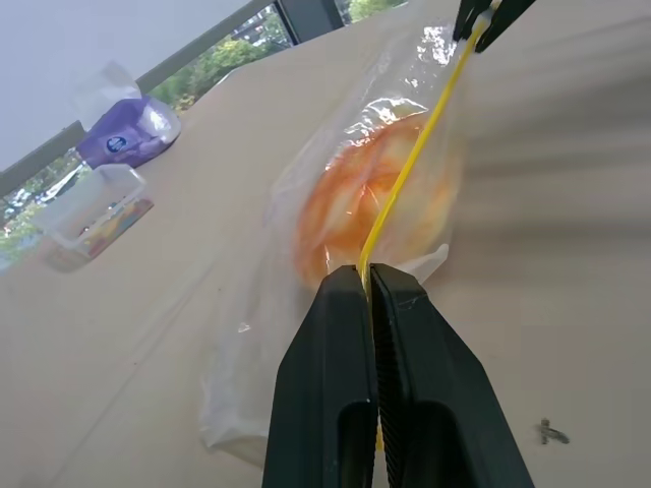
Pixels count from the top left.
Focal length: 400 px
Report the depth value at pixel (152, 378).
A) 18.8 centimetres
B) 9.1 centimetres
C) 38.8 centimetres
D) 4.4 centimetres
A) 18.8 centimetres
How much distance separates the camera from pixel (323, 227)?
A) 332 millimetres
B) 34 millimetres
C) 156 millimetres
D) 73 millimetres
C) 156 millimetres
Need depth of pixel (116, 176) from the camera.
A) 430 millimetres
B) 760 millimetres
A) 430 millimetres
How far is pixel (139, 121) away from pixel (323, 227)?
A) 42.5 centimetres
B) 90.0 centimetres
A) 42.5 centimetres
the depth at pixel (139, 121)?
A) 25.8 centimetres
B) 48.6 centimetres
B) 48.6 centimetres
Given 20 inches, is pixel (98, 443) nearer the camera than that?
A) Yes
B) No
A) Yes
